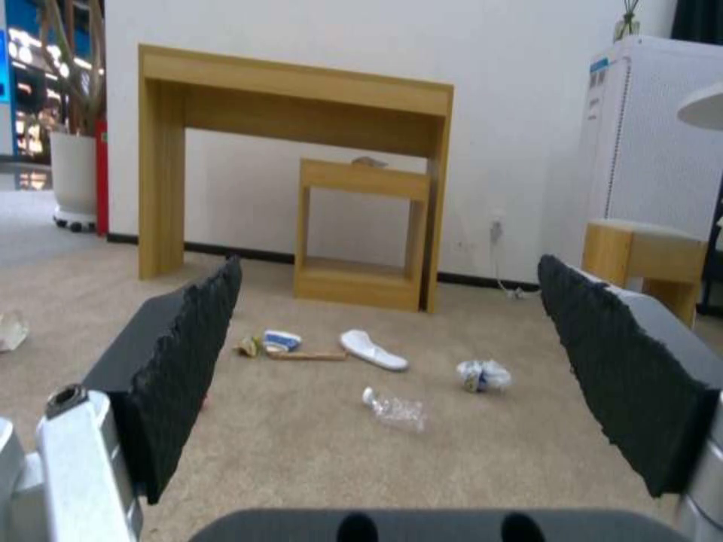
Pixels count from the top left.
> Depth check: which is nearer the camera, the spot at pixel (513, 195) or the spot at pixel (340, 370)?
The spot at pixel (340, 370).
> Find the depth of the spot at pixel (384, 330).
5 ft.
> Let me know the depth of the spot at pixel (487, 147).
7 ft.
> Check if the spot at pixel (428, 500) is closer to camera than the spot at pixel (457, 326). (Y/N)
Y.
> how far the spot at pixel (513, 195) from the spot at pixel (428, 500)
6 ft.
